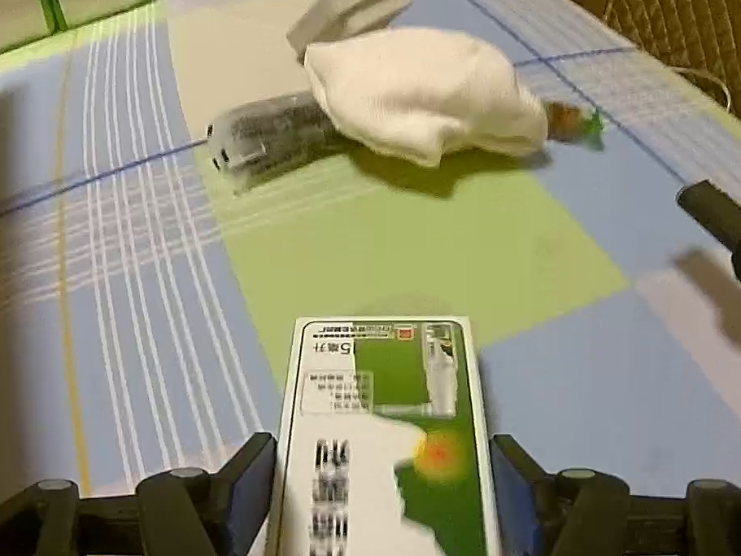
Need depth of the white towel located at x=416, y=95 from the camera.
25.2 cm
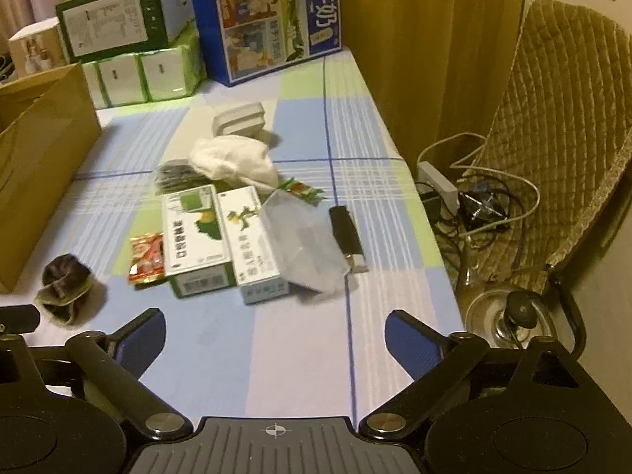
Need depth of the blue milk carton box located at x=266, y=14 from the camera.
59.7 cm
